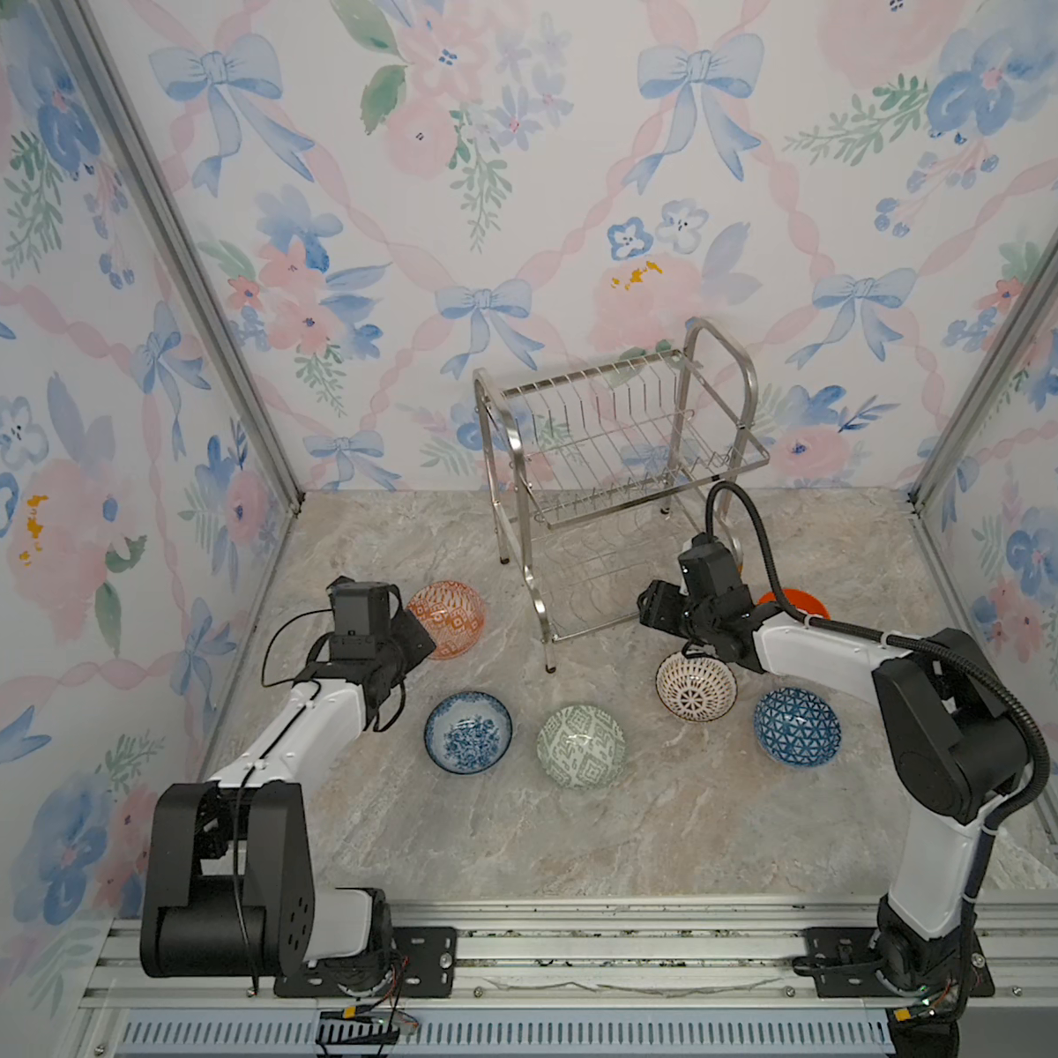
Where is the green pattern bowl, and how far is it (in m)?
(590, 756), 0.903 m
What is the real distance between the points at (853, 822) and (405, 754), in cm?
60.8
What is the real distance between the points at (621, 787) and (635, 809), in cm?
3.4
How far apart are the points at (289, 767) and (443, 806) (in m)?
0.422
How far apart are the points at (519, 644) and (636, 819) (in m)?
0.312
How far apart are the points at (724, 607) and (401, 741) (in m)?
0.490
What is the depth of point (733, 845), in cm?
84.2
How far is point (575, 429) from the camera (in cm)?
115.8
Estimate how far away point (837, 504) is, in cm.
121.4
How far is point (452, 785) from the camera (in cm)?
89.1
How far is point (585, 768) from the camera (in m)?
0.893
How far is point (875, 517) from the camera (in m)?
1.198
